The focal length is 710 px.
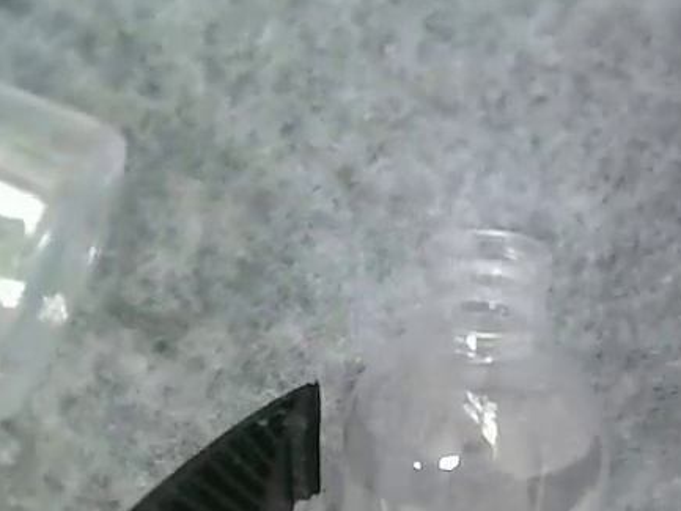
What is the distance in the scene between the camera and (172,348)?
12.9 centimetres

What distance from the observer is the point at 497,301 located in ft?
0.420

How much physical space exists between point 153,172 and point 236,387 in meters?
0.042

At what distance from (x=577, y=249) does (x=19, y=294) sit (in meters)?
0.097

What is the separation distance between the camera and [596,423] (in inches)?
5.42

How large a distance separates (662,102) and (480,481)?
7.4cm

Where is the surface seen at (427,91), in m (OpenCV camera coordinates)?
(0.014, -0.026, 0.116)

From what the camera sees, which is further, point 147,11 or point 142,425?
point 142,425

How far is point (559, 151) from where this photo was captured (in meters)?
0.119

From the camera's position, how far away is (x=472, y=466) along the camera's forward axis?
4.96 inches

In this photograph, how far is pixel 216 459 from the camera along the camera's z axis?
10.8 cm

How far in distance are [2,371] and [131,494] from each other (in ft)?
0.110

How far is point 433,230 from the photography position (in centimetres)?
12.3

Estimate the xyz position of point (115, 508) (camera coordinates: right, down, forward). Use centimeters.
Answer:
(-4.4, 5.0, 14.0)

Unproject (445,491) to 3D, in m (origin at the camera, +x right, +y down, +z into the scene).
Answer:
(0.019, 0.044, 0.128)

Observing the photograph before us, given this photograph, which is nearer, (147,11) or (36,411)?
(147,11)

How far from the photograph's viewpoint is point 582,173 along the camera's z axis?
121 mm

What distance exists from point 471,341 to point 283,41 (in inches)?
2.39

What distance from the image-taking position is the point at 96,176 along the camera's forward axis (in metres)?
0.118

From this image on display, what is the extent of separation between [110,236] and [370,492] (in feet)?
0.213
